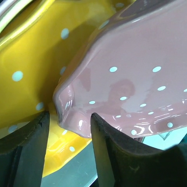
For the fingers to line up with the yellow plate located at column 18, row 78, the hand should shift 3.1 cm left.
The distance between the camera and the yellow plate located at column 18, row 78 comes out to 10.6 cm.
